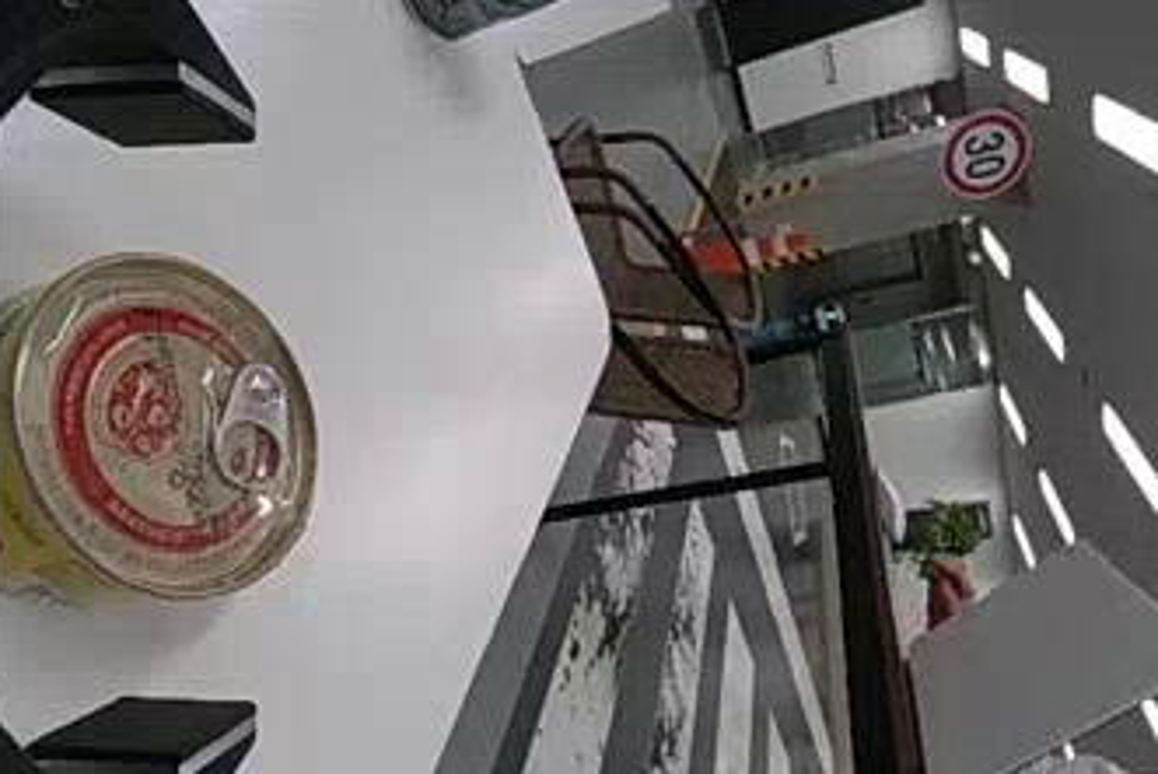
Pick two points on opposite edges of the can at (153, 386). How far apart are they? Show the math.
Actual size ≈ 7.3 cm
Opposite edges: (153, 257), (153, 593)
Size in pixels = 593 − 257 = 336 px
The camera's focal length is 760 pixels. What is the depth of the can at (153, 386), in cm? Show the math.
Depth = focal length × actual size / size in pixels = 760 × 7.3 / 336 = 16.5 cm
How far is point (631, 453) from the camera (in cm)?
304.1
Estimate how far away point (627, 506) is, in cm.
186.8
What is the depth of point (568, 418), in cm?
45.4
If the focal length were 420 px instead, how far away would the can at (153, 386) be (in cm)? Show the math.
Depth = focal length × actual size / size in pixels = 420 × 7.3 / 336 = 9.1 cm
